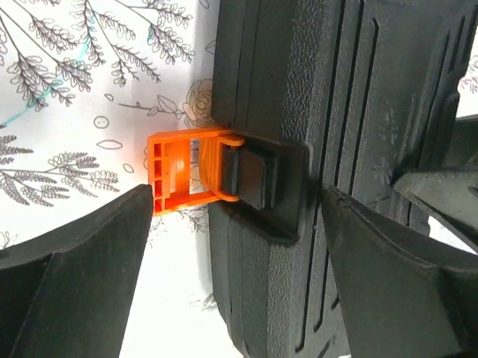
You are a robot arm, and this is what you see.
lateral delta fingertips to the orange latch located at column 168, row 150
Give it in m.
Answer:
0.030 left
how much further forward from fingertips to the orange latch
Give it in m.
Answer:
0.016
